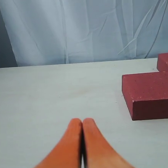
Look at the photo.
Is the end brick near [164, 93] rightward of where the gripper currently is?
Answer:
Yes.
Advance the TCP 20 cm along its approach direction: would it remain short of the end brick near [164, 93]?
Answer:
Yes.
